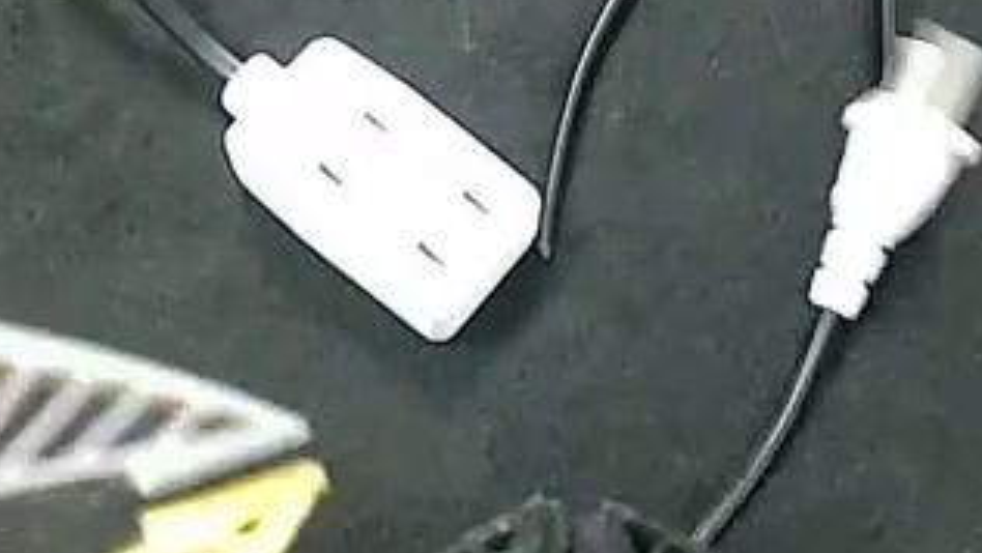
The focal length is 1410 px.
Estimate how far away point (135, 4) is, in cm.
25.8
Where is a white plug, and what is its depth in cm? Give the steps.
Location: (340, 147)
Edges: (241, 71), (500, 279)
Apparent size = sqrt((500 - 241)**2 + (279 - 71)**2) = 332 px
Real size ~ 5.8 cm
Depth = focal length * real size / apparent size = 1410 * 5.8 / 332 = 24.6 cm
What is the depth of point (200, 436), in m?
0.114
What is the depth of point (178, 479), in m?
0.113
